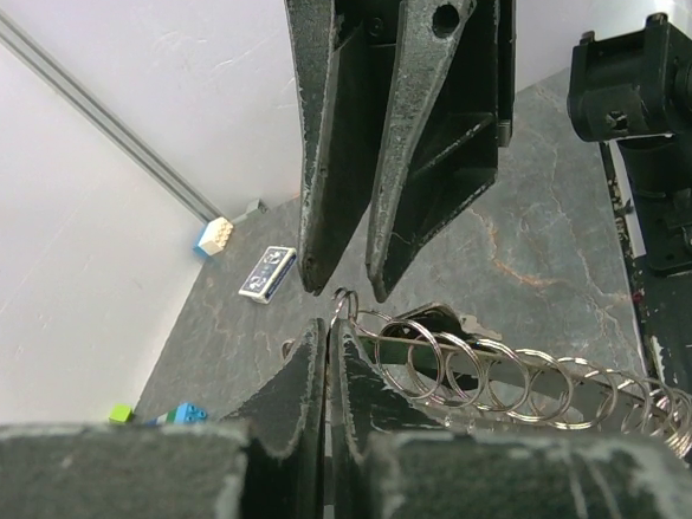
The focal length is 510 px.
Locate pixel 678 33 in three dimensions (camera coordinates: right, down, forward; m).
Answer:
(0.223, -0.152, 0.347)

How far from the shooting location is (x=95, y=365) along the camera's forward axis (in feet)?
2.567

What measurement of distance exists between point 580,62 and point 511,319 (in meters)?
0.216

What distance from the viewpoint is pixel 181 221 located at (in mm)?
996

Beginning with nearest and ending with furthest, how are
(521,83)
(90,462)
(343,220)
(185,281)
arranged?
1. (90,462)
2. (343,220)
3. (521,83)
4. (185,281)

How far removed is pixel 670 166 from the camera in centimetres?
40.3

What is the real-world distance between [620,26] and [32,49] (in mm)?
872

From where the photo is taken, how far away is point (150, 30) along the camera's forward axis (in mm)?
774

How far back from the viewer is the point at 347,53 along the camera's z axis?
15.9cm

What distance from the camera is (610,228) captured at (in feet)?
1.499

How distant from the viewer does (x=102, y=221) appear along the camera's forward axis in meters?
0.865

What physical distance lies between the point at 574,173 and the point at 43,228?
2.462 feet

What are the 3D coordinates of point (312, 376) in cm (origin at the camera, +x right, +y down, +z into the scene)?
(-0.7, 2.3, 10.0)

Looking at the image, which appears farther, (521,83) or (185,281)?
(185,281)

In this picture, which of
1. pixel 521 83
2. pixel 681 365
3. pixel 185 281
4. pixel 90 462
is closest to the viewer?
pixel 90 462

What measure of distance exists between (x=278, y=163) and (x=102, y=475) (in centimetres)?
91.5

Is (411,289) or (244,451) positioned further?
(411,289)

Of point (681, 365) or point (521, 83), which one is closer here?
point (681, 365)

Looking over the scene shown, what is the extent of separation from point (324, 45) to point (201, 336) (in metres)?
0.703

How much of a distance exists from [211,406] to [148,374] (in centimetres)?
24.0

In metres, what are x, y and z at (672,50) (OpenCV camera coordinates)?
(0.217, -0.139, 0.343)

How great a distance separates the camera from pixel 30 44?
2.724 ft

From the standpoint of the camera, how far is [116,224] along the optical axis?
88.5cm
